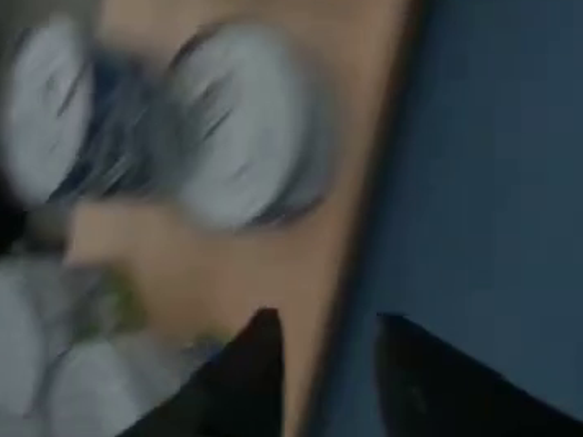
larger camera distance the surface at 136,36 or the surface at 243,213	The surface at 136,36.
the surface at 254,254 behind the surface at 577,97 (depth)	4.2 cm.
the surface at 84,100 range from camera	22.6 cm.
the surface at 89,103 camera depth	22.5 cm.
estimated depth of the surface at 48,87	24.1 cm.
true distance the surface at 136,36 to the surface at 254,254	14.9 cm.
